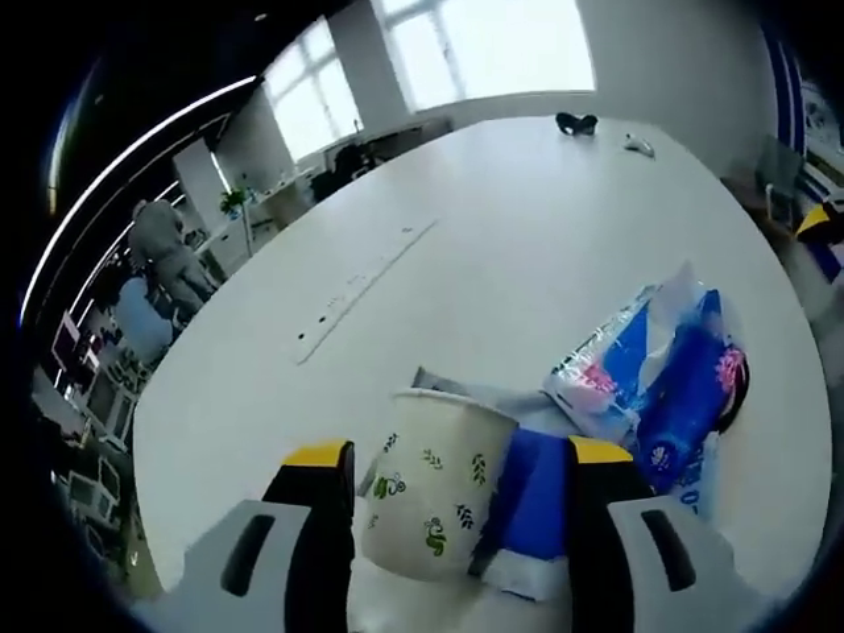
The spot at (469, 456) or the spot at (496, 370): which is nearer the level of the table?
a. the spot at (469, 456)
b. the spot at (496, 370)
b
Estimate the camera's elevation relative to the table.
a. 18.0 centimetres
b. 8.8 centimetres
a
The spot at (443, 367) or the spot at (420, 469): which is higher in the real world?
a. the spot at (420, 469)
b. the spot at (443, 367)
a
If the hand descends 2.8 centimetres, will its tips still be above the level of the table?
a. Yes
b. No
a
